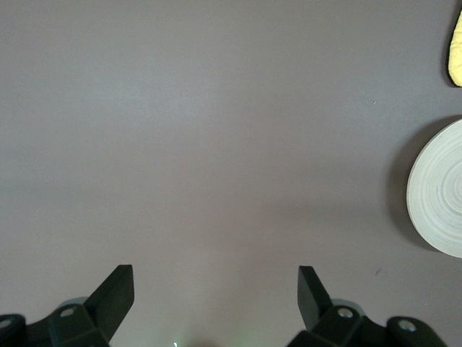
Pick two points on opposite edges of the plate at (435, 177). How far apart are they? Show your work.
Real size ≈ 23.2 cm
Opposite edges: (434, 136), (434, 247)
Apparent size = 247 - 136 = 111 px
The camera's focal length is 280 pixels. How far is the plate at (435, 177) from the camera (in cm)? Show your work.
Depth = focal length × real size / apparent size = 280 × 23.2 / 111 = 58.5 cm
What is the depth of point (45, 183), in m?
0.640
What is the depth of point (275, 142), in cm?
59.6
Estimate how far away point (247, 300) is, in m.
0.662
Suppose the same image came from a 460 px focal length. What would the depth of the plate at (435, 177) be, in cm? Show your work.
Depth = focal length × real size / apparent size = 460 × 23.2 / 111 = 96.1 cm
